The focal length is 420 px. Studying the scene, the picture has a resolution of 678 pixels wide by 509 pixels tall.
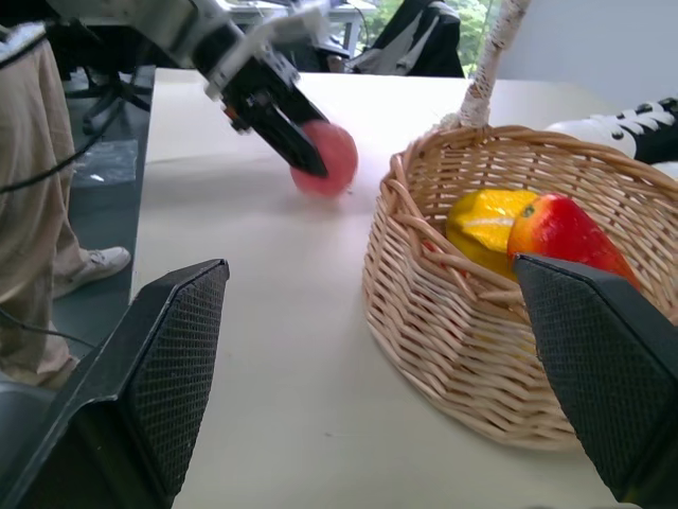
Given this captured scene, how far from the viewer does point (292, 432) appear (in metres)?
0.21

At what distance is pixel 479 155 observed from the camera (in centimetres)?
30.0

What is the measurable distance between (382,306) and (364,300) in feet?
0.15

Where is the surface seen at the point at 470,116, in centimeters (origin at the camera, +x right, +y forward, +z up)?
(9.2, 28.2, 9.3)

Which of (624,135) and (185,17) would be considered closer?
(185,17)

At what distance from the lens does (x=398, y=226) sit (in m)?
0.21

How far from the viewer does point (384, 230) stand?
0.23 metres

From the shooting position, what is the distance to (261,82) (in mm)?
314

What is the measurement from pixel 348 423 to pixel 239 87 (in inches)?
9.67

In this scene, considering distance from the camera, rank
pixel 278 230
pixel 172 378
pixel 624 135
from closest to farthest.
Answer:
pixel 172 378 < pixel 278 230 < pixel 624 135

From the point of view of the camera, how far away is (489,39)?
0.24m

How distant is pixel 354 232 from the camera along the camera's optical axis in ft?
1.14

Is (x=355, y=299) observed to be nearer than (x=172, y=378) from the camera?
No

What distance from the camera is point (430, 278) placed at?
19.1 centimetres

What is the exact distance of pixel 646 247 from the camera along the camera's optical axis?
273mm

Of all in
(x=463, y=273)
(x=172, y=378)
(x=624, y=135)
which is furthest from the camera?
(x=624, y=135)

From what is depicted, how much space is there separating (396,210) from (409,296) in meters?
0.05

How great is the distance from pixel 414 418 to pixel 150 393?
18.9 centimetres

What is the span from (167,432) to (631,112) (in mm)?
582

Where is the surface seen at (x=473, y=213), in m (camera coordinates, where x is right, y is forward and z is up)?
(0.097, 0.292, 0.028)

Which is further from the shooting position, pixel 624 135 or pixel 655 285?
pixel 624 135

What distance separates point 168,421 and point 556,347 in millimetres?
75

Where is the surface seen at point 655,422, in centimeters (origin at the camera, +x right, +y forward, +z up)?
(4.7, 6.0, -2.5)
